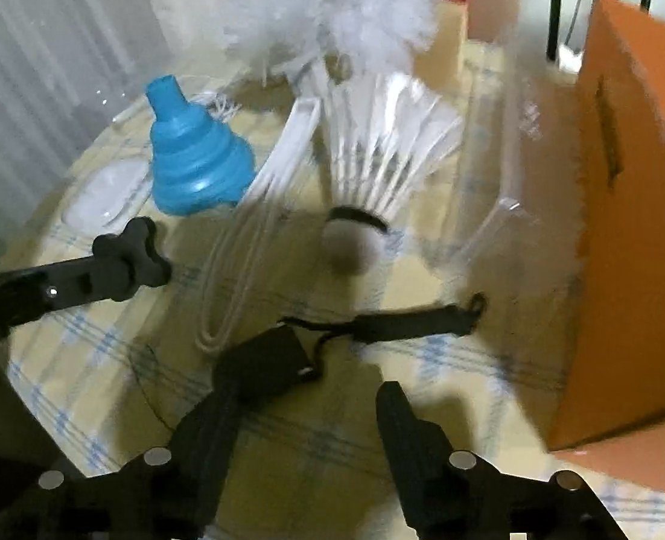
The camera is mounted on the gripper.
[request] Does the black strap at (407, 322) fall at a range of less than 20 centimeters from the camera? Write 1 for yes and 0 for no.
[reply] 1
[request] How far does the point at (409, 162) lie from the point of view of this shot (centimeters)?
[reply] approx. 14.6 centimeters
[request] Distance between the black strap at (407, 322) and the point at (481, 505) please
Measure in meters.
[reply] approx. 0.085 meters
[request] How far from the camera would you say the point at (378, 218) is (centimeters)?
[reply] approx. 14.7 centimeters
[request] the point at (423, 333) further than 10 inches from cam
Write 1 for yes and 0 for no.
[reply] 0
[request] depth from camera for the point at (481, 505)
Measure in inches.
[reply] approx. 2.4 inches
